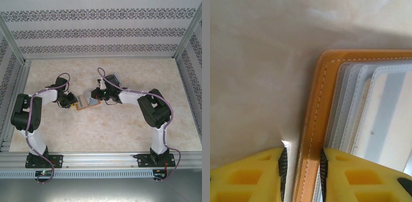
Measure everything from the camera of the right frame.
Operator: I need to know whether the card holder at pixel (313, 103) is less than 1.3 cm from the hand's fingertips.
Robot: No
